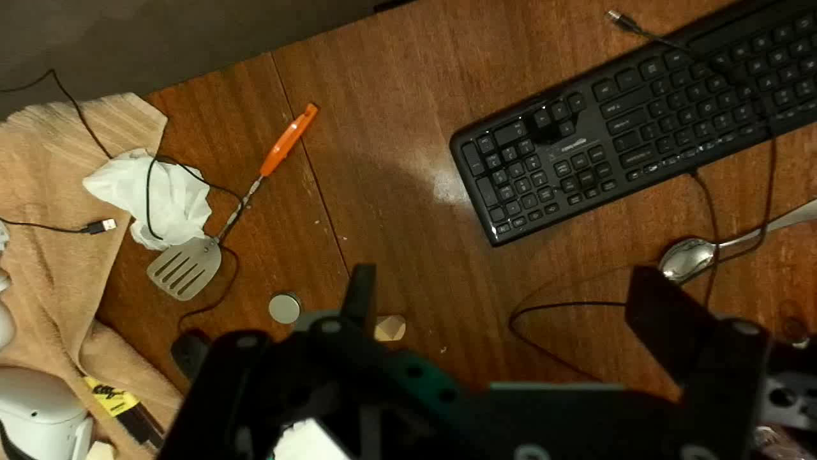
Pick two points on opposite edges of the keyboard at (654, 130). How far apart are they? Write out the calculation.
True size ~ 14.0 cm
Edges: (624, 54), (674, 177)
Apparent size = sqrt((674 - 624)**2 + (177 - 54)**2) = 133 px
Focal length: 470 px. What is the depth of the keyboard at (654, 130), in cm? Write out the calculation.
Depth = focal length * true size / apparent size = 470 * 14.0 / 133 = 49.5 cm
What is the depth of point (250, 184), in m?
0.57
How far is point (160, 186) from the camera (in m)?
0.58
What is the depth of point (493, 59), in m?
0.50
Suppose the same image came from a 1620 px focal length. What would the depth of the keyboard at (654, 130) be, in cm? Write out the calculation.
Depth = focal length * true size / apparent size = 1620 * 14.0 / 133 = 170.5 cm
